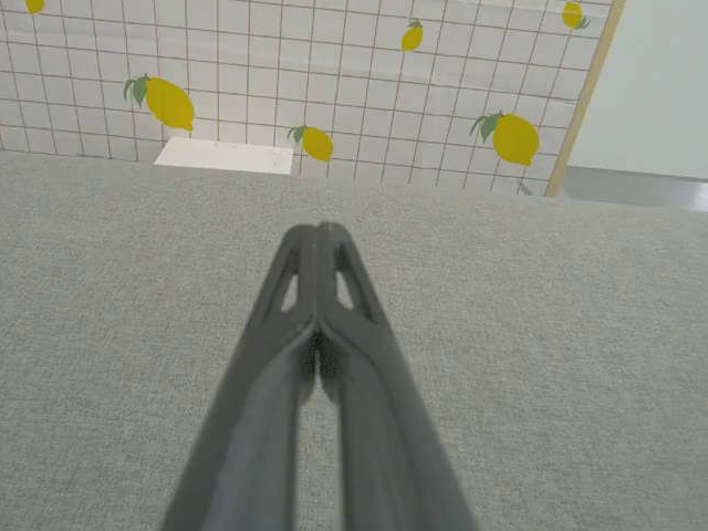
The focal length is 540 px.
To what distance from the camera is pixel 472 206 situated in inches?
16.85

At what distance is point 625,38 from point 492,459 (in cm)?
103.4

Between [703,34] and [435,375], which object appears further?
[703,34]

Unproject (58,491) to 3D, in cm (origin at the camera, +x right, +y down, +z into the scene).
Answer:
(-11.4, 8.8, 20.8)

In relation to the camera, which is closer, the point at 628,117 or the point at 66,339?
the point at 66,339

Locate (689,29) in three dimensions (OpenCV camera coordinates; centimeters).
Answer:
(62.7, -44.2, 102.5)

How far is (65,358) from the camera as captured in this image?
0.255 metres

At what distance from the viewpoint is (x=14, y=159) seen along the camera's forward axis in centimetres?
41.1

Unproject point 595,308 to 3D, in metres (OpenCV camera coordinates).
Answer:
(0.141, 0.024, 0.339)

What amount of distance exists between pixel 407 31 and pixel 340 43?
0.352ft

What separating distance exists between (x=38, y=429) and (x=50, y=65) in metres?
0.830

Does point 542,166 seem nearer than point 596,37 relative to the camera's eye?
No

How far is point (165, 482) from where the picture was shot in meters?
0.217

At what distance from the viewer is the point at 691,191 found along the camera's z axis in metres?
1.253

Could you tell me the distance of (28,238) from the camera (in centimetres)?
32.5

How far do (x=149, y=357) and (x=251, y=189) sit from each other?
0.588ft

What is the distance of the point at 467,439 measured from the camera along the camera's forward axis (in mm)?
251

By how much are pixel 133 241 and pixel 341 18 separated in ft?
2.041

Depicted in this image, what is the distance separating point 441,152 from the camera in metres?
0.970

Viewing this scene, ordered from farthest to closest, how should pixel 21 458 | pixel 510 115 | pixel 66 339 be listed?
pixel 510 115, pixel 66 339, pixel 21 458

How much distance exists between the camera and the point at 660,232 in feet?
1.415

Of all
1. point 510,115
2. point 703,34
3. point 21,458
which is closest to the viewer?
point 21,458

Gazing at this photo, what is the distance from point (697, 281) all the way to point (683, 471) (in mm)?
167
